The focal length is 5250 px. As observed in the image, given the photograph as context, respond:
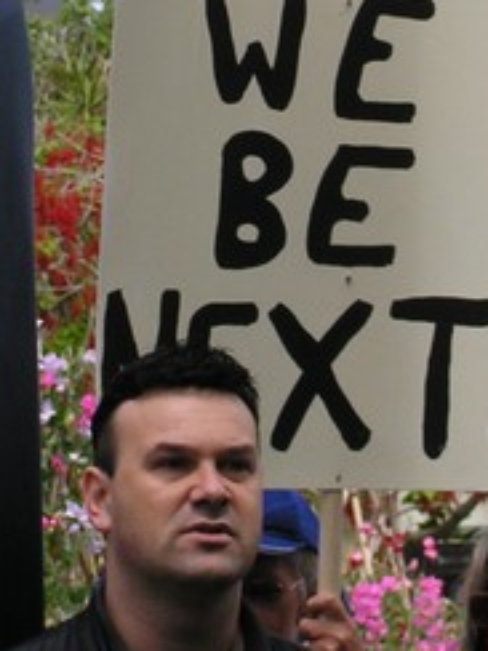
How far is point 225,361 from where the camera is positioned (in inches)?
271

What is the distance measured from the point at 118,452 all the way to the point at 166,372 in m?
0.14

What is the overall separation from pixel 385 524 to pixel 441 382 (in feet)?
57.9

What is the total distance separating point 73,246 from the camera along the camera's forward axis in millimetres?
35440

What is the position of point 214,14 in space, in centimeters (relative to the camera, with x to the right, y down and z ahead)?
(-5, -51, 864)

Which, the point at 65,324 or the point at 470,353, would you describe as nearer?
the point at 470,353

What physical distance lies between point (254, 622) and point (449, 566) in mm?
28324

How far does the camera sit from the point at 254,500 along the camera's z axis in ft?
21.7

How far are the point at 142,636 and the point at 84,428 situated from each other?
12235 mm

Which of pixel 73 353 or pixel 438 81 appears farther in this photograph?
pixel 73 353

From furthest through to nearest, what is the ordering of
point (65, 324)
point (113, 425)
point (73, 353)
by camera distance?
point (65, 324), point (73, 353), point (113, 425)

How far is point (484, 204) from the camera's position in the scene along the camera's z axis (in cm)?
864

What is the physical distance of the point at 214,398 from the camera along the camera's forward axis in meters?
6.73

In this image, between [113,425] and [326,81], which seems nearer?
[113,425]

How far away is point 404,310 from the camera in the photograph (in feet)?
27.9

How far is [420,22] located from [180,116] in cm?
50

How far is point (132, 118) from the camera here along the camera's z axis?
8.45 metres

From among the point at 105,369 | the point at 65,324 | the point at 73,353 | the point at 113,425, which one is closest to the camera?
the point at 113,425

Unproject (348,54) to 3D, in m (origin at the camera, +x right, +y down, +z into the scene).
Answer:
(0.17, -0.45, 8.74)

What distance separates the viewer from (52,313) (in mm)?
34719

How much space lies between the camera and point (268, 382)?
8341 millimetres

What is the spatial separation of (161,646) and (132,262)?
6.52 ft

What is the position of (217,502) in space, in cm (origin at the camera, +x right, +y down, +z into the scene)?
(-3, 22, 651)
